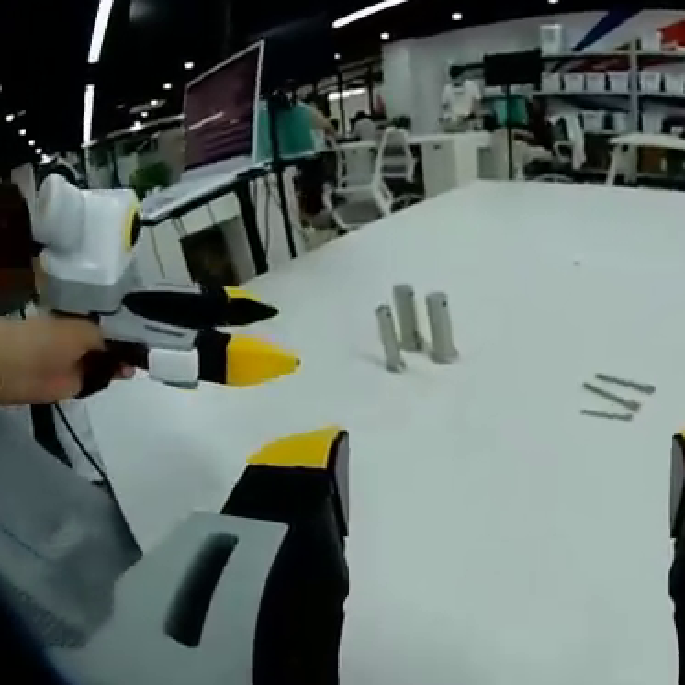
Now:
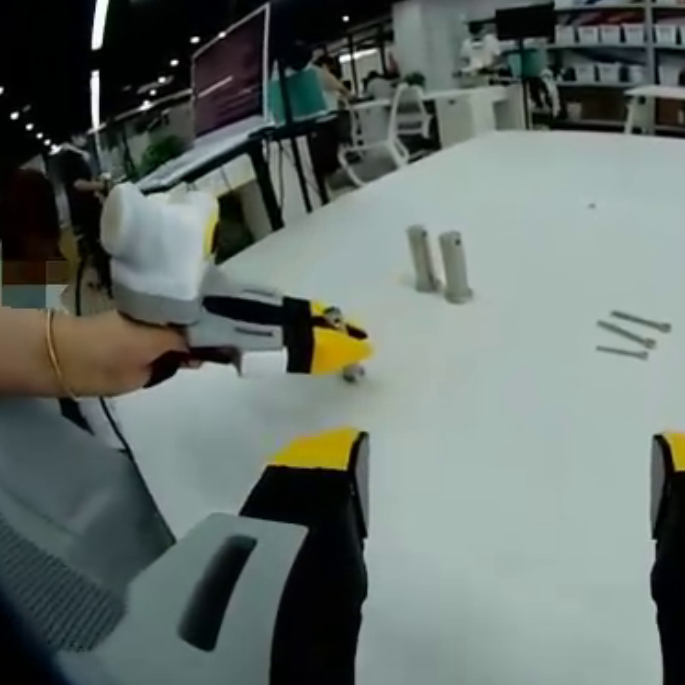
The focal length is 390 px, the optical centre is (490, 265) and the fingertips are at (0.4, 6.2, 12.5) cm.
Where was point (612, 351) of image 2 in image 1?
[597, 414]
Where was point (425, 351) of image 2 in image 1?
[408, 413]
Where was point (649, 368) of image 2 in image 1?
[633, 429]
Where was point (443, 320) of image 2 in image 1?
[427, 382]
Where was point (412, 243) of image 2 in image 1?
[397, 301]
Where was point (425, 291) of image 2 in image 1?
[409, 349]
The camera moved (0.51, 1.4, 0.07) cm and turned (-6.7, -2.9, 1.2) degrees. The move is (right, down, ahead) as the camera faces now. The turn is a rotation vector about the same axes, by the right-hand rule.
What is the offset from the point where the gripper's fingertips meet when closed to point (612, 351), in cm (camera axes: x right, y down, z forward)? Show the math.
Match in image 1: (597, 414)
Lens distortion: too large to triangulate
Depth by eye ≈ 27.9 cm
Right of the camera ≈ 9.2 cm
Down from the camera ≈ 6.5 cm
Offset = (right, down, depth) - fingertips = (9.2, 6.5, 27.9) - (0.4, 6.2, 12.5) = (8.8, 0.3, 15.4) cm
Would the fingertips close on that exact spot? no
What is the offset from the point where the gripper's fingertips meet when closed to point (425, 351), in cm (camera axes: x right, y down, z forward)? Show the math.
Match in image 1: (408, 413)
Lens distortion: too large to triangulate
Depth by eye ≈ 30.2 cm
Right of the camera ≈ -5.2 cm
Down from the camera ≈ 6.9 cm
Offset = (right, down, depth) - fingertips = (-5.2, 6.9, 30.2) - (0.4, 6.2, 12.5) = (-5.6, 0.7, 17.7) cm
Would the fingertips close on that exact spot? no
